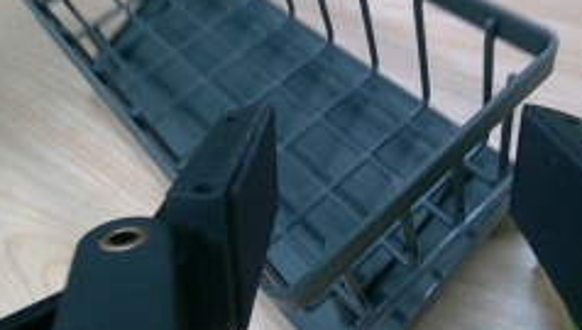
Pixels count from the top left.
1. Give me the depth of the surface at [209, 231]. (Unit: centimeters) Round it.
7
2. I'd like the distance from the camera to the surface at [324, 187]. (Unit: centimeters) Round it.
21
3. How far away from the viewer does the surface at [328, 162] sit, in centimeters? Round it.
22
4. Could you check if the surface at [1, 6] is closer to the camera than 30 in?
yep
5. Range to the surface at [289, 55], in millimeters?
258
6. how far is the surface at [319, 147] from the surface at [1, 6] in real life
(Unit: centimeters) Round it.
30
